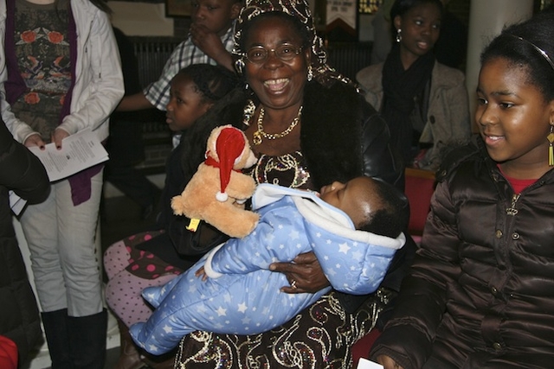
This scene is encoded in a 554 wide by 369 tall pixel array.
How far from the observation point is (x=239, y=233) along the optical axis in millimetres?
2062

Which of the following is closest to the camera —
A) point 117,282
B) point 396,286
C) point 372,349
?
point 372,349

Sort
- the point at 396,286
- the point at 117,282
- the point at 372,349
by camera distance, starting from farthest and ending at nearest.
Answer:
the point at 117,282
the point at 396,286
the point at 372,349

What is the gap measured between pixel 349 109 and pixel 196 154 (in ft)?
2.18

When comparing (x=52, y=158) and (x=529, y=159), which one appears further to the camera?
(x=52, y=158)

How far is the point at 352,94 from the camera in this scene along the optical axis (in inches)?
100

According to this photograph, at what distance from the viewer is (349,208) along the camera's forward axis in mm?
2047

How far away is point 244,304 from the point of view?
210 cm

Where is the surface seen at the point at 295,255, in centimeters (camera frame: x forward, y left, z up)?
(209, -6, -23)

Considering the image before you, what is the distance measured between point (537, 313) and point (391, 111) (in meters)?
2.42

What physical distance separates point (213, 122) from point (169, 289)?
74cm

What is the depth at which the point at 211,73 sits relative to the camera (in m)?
3.22

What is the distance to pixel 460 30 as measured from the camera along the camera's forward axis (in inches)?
247

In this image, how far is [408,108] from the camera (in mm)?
4207

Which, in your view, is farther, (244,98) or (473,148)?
(244,98)

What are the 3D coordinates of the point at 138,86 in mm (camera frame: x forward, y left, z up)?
(5641, 1203, 847)

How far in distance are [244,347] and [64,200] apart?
142cm

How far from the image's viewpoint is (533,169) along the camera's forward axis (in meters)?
2.06

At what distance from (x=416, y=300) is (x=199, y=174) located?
0.83 meters

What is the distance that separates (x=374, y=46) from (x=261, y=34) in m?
5.25

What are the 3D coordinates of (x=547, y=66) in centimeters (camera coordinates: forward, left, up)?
(191, -79, 35)

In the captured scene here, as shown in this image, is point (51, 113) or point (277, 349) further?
point (51, 113)

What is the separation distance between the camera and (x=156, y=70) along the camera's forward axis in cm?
760
